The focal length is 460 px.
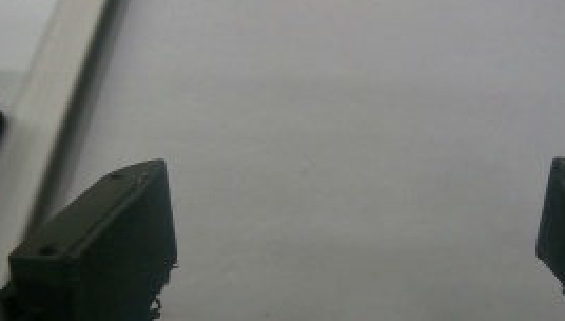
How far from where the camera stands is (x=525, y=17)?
0.180m

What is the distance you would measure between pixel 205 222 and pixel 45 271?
0.244 feet

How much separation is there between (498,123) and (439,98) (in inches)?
0.87

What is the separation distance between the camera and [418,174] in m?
0.144

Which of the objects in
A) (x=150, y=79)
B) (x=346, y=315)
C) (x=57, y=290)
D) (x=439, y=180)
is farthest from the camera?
(x=150, y=79)

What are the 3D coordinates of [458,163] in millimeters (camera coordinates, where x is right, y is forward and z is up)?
(57, 145, -1)

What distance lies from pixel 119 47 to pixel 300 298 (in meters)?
0.117

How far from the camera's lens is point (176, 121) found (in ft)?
0.525

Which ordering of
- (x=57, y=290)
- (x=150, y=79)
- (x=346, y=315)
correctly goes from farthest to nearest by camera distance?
(x=150, y=79), (x=346, y=315), (x=57, y=290)

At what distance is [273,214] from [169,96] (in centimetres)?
6.0

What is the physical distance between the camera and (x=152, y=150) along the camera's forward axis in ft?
0.504

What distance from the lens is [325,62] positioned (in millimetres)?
171

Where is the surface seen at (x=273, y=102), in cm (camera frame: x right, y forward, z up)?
(-0.3, 16.2, 2.0)

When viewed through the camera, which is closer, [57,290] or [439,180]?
[57,290]

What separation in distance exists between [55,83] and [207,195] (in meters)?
0.067

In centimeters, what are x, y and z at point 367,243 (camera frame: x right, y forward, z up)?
(2.5, 13.2, -2.4)

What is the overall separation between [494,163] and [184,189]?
10.0cm

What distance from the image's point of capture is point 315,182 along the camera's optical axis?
144 mm

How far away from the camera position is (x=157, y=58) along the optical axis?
176 mm

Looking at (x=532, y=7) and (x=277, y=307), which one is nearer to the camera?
(x=277, y=307)

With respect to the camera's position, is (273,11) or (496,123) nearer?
(496,123)

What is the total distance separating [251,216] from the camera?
0.139 m

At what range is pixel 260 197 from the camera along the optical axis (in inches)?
5.60
